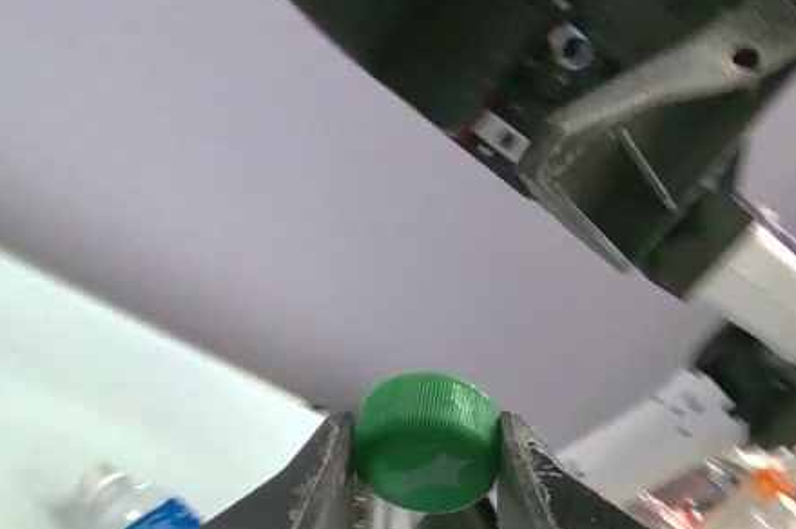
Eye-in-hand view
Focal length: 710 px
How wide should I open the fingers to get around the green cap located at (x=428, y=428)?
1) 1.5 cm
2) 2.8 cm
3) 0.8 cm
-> 2) 2.8 cm
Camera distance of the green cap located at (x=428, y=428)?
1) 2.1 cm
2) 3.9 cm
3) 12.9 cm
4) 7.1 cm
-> 3) 12.9 cm
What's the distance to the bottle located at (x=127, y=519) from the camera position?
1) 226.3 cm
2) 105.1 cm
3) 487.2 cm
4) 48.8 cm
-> 4) 48.8 cm
